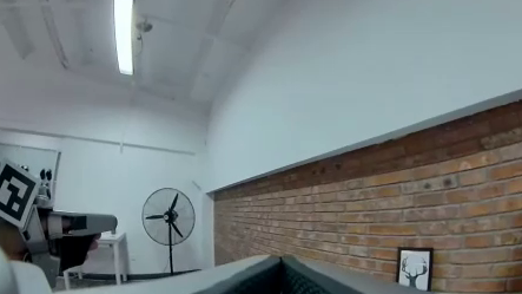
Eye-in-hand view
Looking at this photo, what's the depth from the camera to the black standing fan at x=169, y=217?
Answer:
The camera is 213.5cm from the black standing fan at x=169, y=217.
